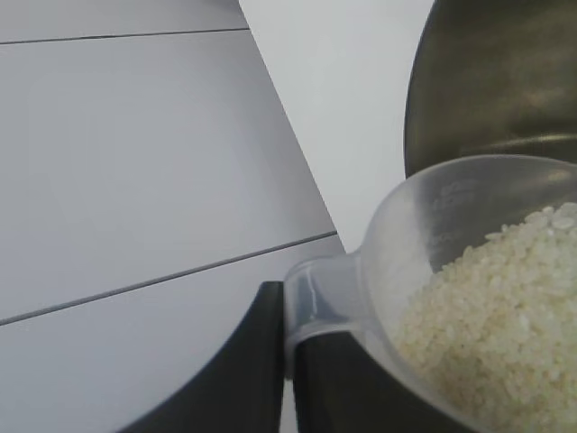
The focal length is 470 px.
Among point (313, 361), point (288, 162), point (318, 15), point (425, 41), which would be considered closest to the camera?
point (313, 361)

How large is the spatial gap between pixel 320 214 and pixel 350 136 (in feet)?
0.650

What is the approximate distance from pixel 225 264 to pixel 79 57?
1.248ft

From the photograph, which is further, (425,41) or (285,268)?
(285,268)

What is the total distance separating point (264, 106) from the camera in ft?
2.267

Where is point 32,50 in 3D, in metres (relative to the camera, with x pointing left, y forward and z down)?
(0.365, 0.657, -0.215)

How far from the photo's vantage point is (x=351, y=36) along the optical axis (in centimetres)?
39.1

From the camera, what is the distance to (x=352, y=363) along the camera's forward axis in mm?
81

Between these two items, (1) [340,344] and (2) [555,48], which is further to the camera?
(2) [555,48]

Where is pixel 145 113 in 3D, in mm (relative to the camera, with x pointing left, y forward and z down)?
(204, 642, -125)

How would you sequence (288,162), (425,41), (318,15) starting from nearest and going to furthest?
(425,41), (318,15), (288,162)

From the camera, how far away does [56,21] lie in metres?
0.693

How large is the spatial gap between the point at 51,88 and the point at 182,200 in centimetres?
24.3

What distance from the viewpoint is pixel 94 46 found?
2.243 feet

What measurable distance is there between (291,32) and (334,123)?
4.45 inches

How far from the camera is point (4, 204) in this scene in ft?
1.757

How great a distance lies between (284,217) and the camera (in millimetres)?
597

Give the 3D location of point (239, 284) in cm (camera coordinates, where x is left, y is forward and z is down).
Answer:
(6.2, 53.1, 9.1)

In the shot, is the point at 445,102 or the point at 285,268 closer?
the point at 445,102

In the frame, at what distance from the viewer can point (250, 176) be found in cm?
62.2

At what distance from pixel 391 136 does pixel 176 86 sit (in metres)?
0.413

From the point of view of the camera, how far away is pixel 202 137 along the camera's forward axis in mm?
642

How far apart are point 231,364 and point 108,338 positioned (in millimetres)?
441
